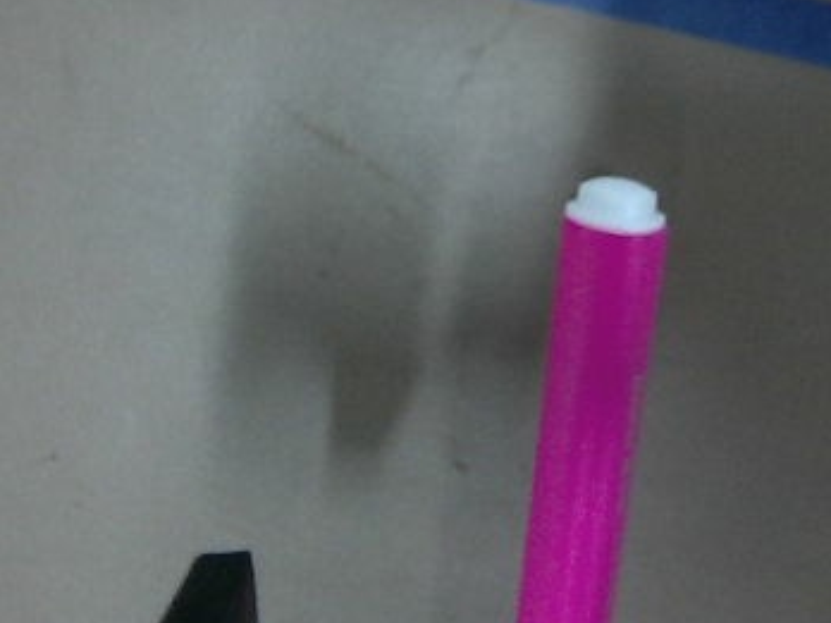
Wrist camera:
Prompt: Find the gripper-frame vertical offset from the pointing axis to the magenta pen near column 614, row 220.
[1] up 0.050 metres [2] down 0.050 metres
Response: 1

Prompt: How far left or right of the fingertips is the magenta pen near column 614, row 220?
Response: right 0.005 metres

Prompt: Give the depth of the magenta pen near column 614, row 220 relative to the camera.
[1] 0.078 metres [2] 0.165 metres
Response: 2

